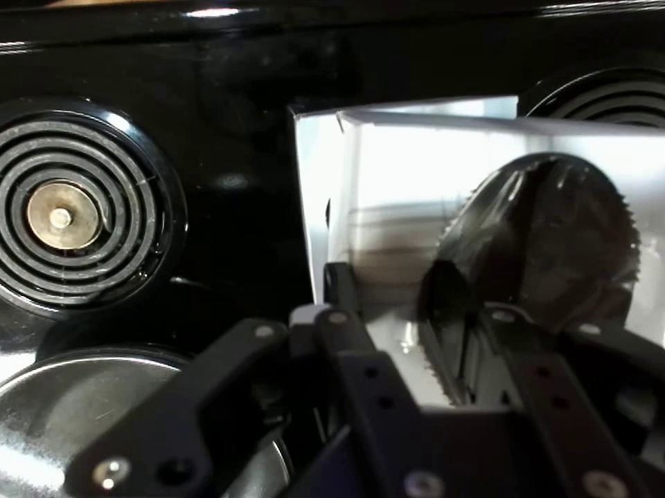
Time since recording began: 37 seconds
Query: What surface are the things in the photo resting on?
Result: They are resting on a stovetop with coil burners.
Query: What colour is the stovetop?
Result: Glossy black
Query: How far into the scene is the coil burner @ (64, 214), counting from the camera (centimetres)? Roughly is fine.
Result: ~38 centimetres
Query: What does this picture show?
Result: A black gripper is reaching into an open white box that holds a dark, shiny packet with jagged edges, on top of a black stove.
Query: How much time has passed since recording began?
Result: 37 seconds have passed since recording began.
